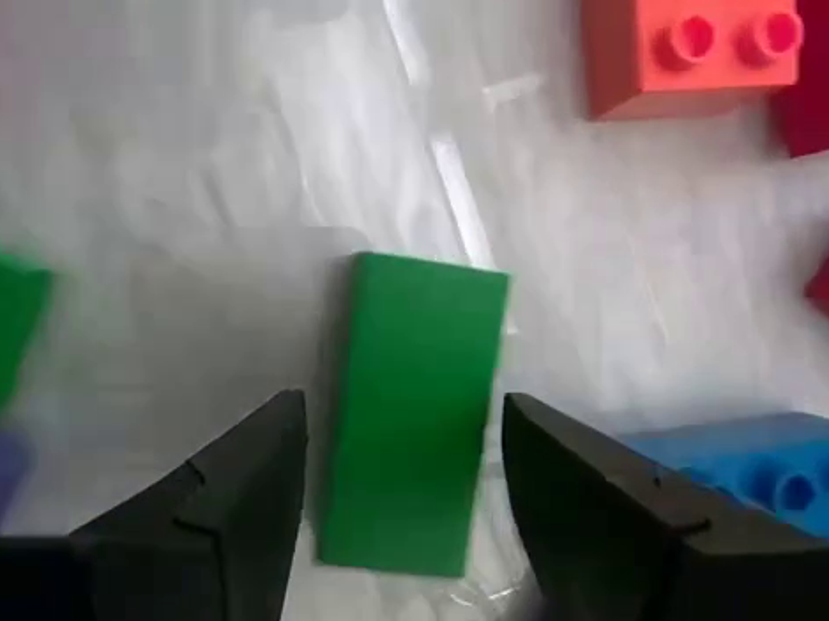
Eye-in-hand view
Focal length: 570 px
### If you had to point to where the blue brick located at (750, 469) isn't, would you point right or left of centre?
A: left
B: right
A

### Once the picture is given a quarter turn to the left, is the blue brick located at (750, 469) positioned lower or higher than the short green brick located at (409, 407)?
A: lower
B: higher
B

